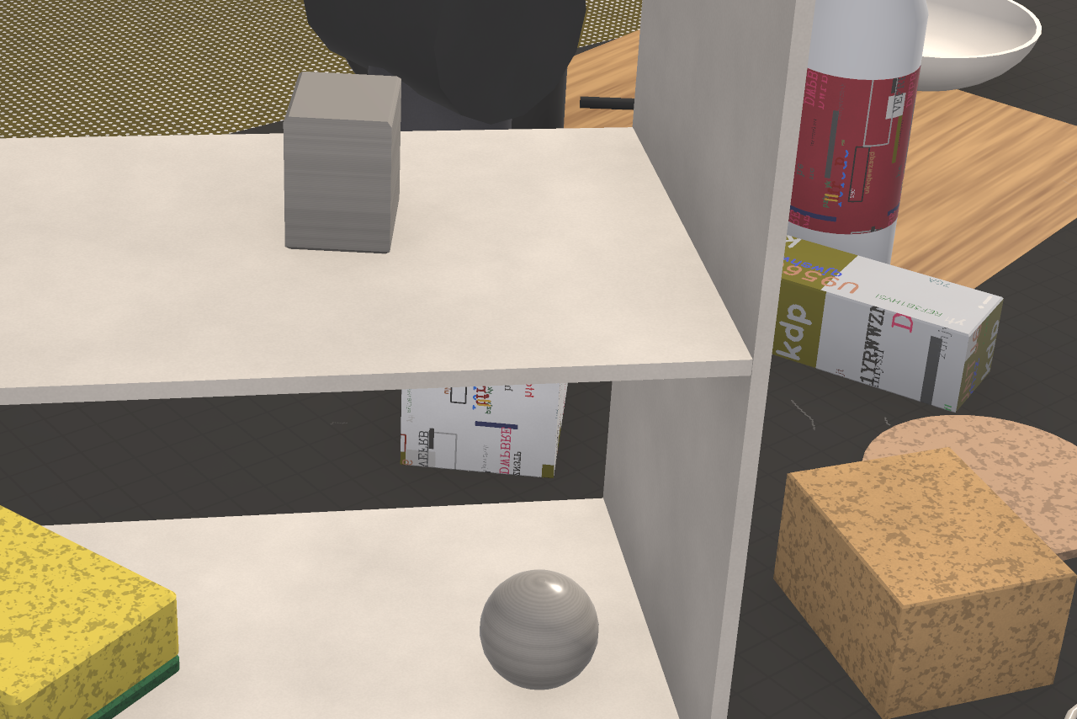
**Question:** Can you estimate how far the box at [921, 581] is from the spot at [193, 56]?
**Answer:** 3021 mm

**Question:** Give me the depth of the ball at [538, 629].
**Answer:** 644 mm

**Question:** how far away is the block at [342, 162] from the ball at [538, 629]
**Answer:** 167 mm

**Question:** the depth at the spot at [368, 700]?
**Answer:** 658 mm

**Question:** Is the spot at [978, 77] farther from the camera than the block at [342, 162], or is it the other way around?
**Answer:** the spot at [978, 77]

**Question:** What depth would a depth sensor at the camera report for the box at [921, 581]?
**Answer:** 660 mm

